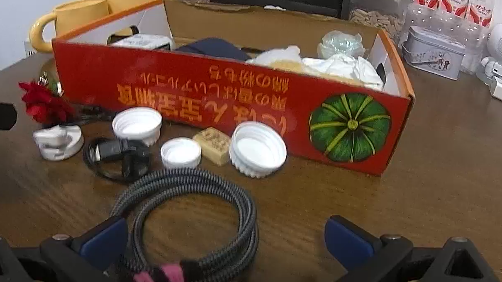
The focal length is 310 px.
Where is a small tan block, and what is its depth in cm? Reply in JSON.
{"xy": [213, 145], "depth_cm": 23.2}
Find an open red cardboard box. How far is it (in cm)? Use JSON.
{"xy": [228, 110], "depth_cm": 23.8}
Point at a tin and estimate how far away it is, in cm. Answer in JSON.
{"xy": [433, 56], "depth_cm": 42.9}
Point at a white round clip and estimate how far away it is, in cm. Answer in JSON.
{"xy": [59, 140], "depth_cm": 21.9}
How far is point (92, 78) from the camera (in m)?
0.270
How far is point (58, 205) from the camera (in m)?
0.189
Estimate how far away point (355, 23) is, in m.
0.362
